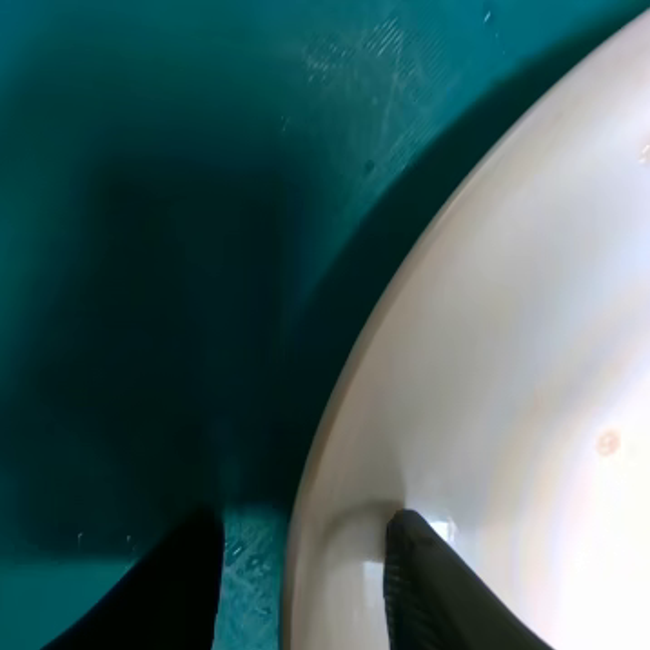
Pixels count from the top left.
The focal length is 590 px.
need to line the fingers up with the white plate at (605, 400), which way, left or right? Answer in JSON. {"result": "right"}
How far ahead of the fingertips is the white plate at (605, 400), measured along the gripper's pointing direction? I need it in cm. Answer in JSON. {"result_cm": 1.1}
